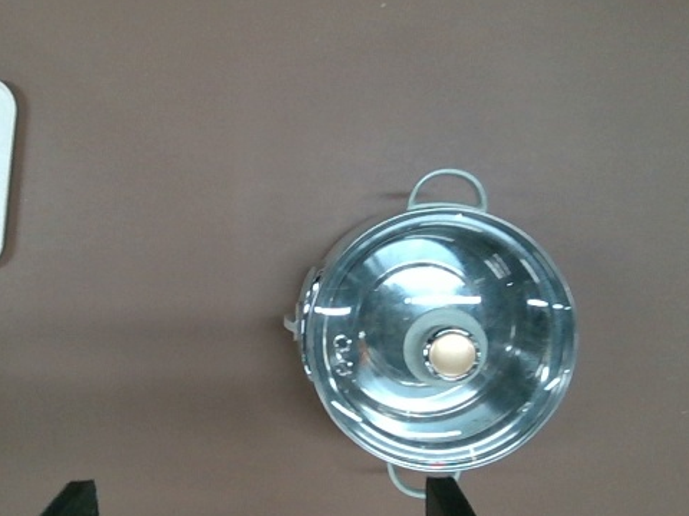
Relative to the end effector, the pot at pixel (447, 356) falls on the right.
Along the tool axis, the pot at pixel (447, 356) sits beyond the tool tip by 11.0 in.
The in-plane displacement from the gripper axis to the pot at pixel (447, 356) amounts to 5.2 in to the right and 1.2 in down.
